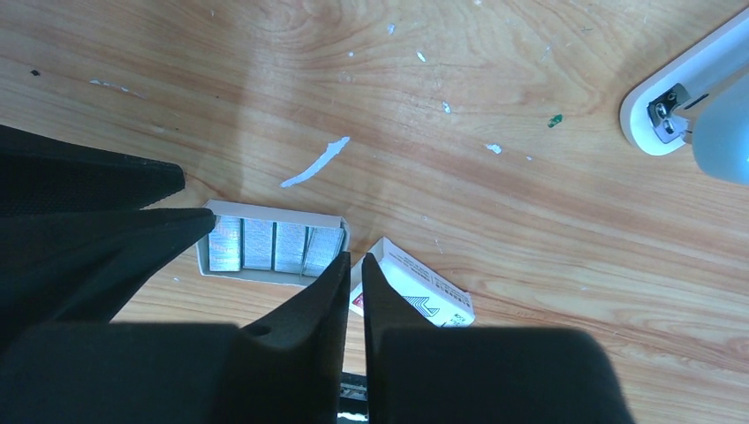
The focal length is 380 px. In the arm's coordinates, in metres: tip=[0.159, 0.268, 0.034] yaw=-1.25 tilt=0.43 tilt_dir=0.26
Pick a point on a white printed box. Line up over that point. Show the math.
White printed box: pixel (438, 299)
Spot straight below the gripper: (356, 235)
Offset right in the picture: about 0.035 m
Offset up in the picture: about -0.023 m
Picture right, in the arm's axes = (cos(yaw), sin(yaw)) = (cos(-1.25), sin(-1.25)) = (0.315, -0.949)
Picture up, in the arm's axes = (-sin(yaw), cos(yaw)) = (0.949, 0.315)
Move = offset right * picture right + offset up * picture up = 0.035 * (0.315, -0.949) + (-0.023) * (0.949, 0.315) = (-0.011, -0.040) m
Goal = tip + move = (0.159, 0.268) + (-0.011, -0.040) = (0.148, 0.228) m
Distance to move = sqrt((-0.011)^2 + (-0.040)^2) = 0.041 m
Already lined up (within 0.02 m)? 0.041 >= 0.02, so no
